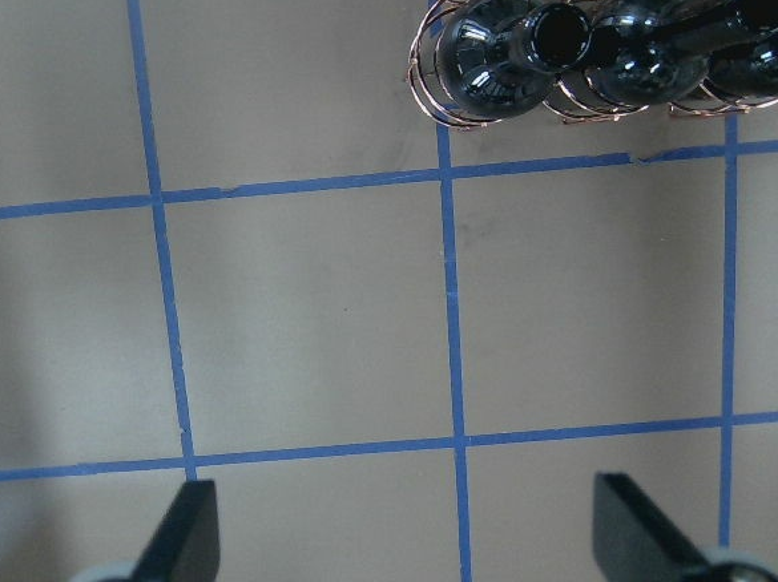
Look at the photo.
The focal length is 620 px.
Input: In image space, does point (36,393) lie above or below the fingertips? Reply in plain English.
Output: Point (36,393) appears above the fingertips in the frame.
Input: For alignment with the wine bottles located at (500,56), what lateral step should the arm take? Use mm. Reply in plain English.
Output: Seen from the wrist camera, the wine bottles located at (500,56) is offset from the fingertips by 63 millimeters right.
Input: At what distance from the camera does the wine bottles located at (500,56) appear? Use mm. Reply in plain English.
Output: The range from the camera to the wine bottles located at (500,56) is 320 millimeters.
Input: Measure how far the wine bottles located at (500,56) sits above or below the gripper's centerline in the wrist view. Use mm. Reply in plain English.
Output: To bring the jaws onto the wine bottles located at (500,56) vertically in the wrist view, the gripper should travel 146 millimeters up.
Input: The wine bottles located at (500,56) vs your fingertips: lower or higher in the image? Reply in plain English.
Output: In the image, the wine bottles located at (500,56) appears higher than the fingertips.
